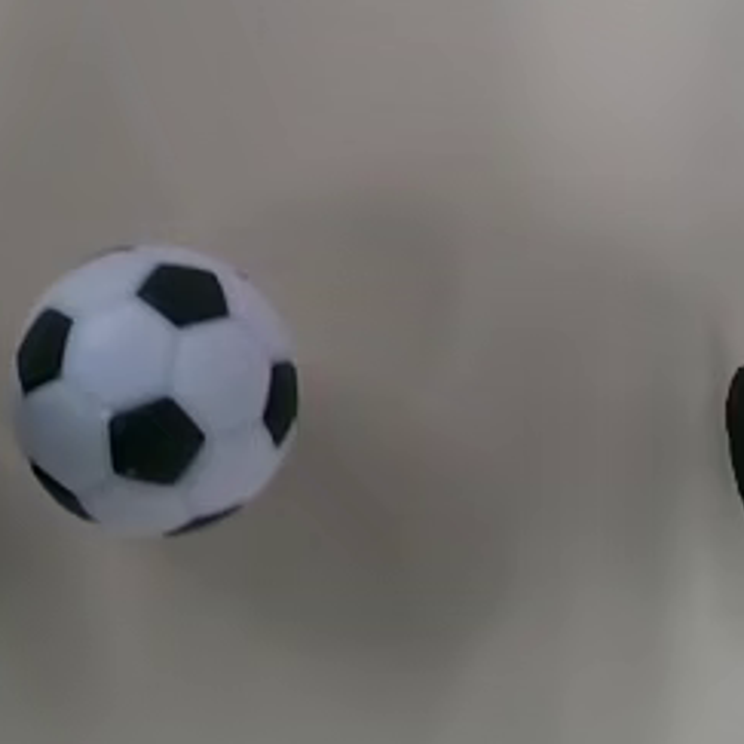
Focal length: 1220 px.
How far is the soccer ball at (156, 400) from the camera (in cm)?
9.4
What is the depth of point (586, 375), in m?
0.110
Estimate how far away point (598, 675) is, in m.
0.107
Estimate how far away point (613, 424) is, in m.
0.110
